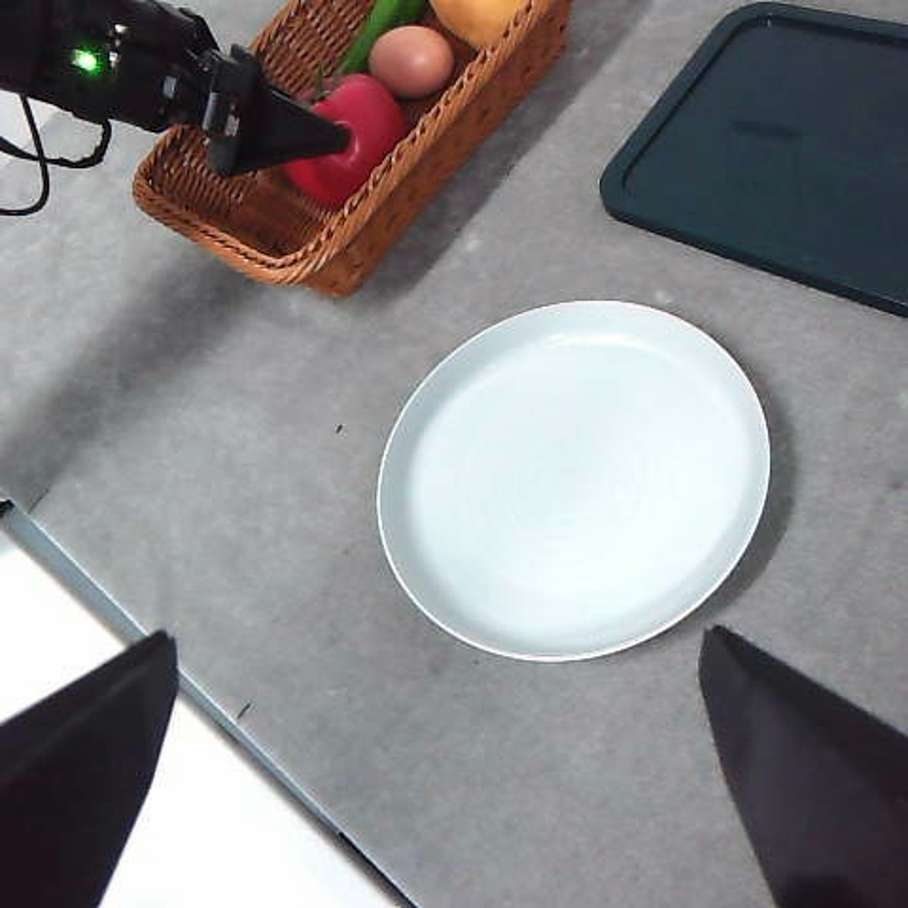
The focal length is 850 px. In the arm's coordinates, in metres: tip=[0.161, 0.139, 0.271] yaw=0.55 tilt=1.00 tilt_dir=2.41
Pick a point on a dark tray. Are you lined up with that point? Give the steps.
Dark tray: pixel (837, 152)
Going straight down, the gripper lands at: (706, 871)
Gap right in the image ≈ 0.120 m
Gap up in the image ≈ 0.325 m
Image right, in the arm's axes = (cos(yaw), sin(yaw)) = (cos(0.55), sin(0.55)) = (0.853, 0.523)
Image up, in the arm's axes = (-sin(yaw), cos(yaw)) = (-0.523, 0.853)
Move = gap right × image right + gap up × image up = 0.120 × (0.853, 0.523) + 0.325 × (-0.523, 0.853) = (-0.068, 0.340) m
Target = tip + move = (0.161, 0.139) + (-0.068, 0.340) = (0.093, 0.479) m
Distance to move = √((-0.068)² + 0.340²) = 0.347 m
Lined up (within 0.02 m)? 0.347 ≥ 0.02, so no
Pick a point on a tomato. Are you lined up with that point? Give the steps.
Tomato: pixel (358, 104)
Going straight down, the gripper lands at: (706, 871)
Gap right in the image ≈ -0.119 m
Gap up in the image ≈ 0.392 m
Image right, in the arm's axes = (cos(yaw), sin(yaw)) = (cos(0.55), sin(0.55)) = (0.853, 0.523)
Image up, in the arm's axes = (-sin(yaw), cos(yaw)) = (-0.523, 0.853)
Move = gap right × image right + gap up × image up = -0.119 × (0.853, 0.523) + 0.392 × (-0.523, 0.853) = (-0.307, 0.272) m
Target = tip + move = (0.161, 0.139) + (-0.307, 0.272) = (-0.146, 0.411) m
Distance to move = √((-0.307)² + 0.272²) = 0.410 m
Lined up (within 0.02 m)? 0.410 ≥ 0.02, so no
